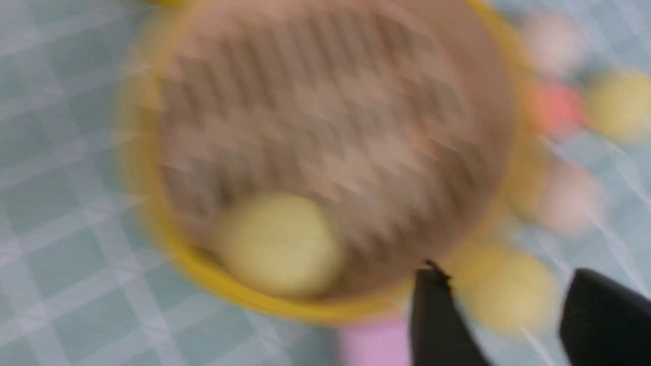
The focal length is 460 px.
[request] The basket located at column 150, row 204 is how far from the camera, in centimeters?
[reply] about 19.5 centimeters
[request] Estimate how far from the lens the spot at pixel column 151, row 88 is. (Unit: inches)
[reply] about 8.0 inches
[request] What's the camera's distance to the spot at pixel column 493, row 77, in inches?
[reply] about 11.0 inches
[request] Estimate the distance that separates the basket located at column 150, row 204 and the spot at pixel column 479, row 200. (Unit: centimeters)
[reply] about 17.7 centimeters
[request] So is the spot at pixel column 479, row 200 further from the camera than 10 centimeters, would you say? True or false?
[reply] true
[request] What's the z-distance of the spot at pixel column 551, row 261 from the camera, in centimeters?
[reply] about 30.3 centimeters
